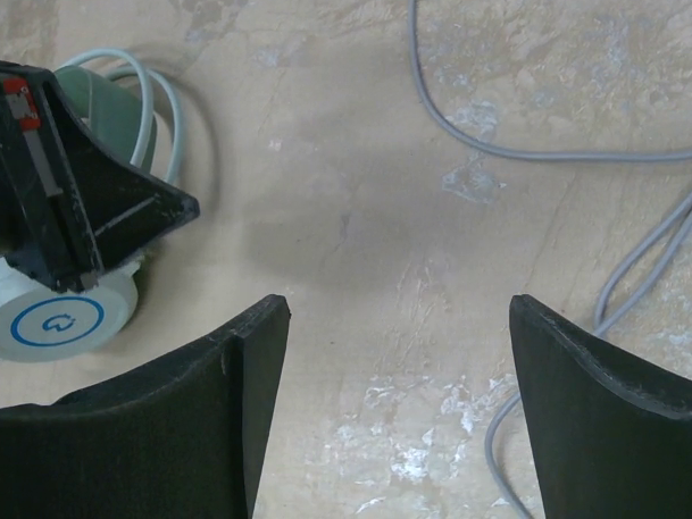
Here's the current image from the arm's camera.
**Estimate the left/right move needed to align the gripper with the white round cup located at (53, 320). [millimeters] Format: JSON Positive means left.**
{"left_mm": 227}

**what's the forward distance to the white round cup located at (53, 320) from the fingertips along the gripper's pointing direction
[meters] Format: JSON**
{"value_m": 0.084}

